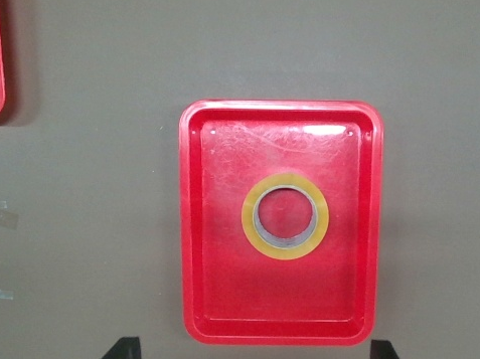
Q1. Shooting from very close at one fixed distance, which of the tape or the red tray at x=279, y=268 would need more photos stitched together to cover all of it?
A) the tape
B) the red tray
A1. B

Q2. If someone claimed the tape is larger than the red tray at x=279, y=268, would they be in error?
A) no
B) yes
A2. B

